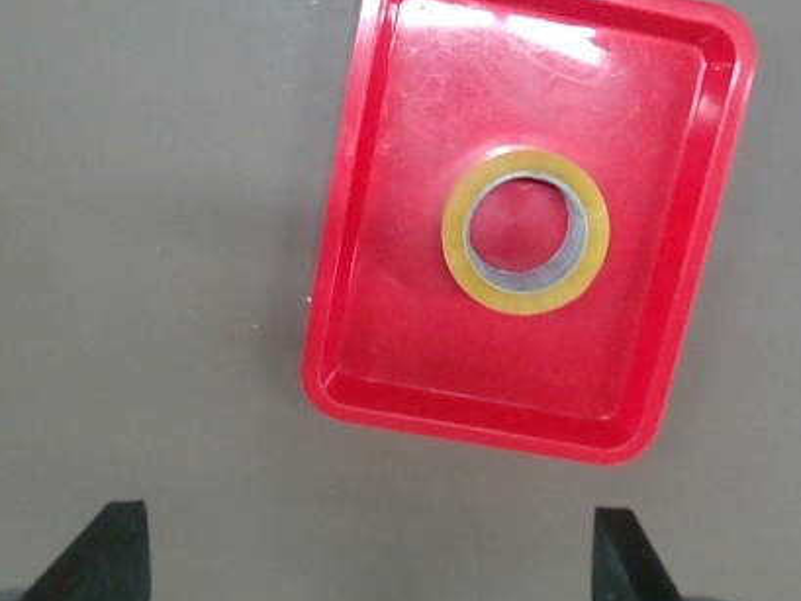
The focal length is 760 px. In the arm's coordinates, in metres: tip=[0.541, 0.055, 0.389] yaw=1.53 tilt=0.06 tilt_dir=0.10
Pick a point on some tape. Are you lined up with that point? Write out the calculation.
Tape: at (533, 290)
Where the gripper would land: (403, 238)
Error right in the image ≈ 0.089 m
Error up in the image ≈ -0.032 m
Image right, in the arm's axes = (cos(yaw), sin(yaw)) = (cos(1.53), sin(1.53)) = (0.041, 0.999)
Image up, in the arm's axes = (-sin(yaw), cos(yaw)) = (-0.999, 0.041)
Move = error right · image right + error up · image up = 0.089 · (0.041, 0.999) + (-0.032) · (-0.999, 0.041) = (0.036, 0.088) m
Target = tip + move = (0.541, 0.055) + (0.036, 0.088) = (0.577, 0.143) m
Length of the move = √(0.036² + 0.088²) = 0.095 m
Lined up (within 0.02 m)? 0.095 ≥ 0.02, so no
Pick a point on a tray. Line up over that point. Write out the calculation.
Tray: at (486, 59)
Where the gripper would land: (403, 238)
Error right in the image ≈ 0.059 m
Error up in the image ≈ 0.126 m
Image right, in the arm's axes = (cos(yaw), sin(yaw)) = (cos(1.53), sin(1.53)) = (0.041, 0.999)
Image up, in the arm's axes = (-sin(yaw), cos(yaw)) = (-0.999, 0.041)
Move = error right · image right + error up · image up = 0.059 · (0.041, 0.999) + 0.126 · (-0.999, 0.041) = (-0.123, 0.064) m
Target = tip + move = (0.541, 0.055) + (-0.123, 0.064) = (0.418, 0.119) m
Length of the move = √((-0.123)² + 0.064²) = 0.139 m
Lined up before moving (within 0.02 m)? 0.139 ≥ 0.02, so no
